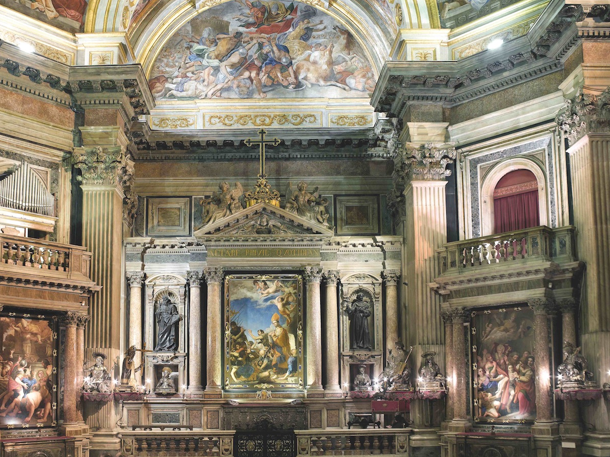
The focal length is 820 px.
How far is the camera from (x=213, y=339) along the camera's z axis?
79.6 feet

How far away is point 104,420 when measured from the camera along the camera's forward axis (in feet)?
70.0

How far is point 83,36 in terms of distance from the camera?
23334mm

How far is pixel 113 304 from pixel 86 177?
360cm

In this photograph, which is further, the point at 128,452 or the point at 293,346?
the point at 293,346

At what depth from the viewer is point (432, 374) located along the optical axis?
2169 centimetres

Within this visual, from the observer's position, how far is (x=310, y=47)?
27872 millimetres

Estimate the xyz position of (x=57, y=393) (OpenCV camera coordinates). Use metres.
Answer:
(-6.36, 4.24, 20.80)

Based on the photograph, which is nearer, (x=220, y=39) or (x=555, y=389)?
(x=555, y=389)

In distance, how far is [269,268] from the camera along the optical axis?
81.4 feet

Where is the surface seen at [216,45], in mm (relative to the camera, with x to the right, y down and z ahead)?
(-2985, -6164, 27590)

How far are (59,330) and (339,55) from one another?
13256mm

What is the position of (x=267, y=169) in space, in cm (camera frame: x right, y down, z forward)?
(-127, -196, 2738)

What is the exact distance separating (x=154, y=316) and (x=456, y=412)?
966 centimetres

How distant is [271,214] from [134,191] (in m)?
5.03

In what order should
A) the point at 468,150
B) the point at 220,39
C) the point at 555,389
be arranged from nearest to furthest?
the point at 555,389
the point at 468,150
the point at 220,39

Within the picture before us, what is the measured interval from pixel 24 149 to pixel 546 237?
44.8 ft

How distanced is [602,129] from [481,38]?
5.33 meters

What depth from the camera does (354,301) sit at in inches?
1012

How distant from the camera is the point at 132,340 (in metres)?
24.7

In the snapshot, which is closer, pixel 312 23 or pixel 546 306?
pixel 546 306

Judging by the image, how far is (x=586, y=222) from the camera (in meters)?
19.3

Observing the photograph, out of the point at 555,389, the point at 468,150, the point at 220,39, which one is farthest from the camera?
the point at 220,39
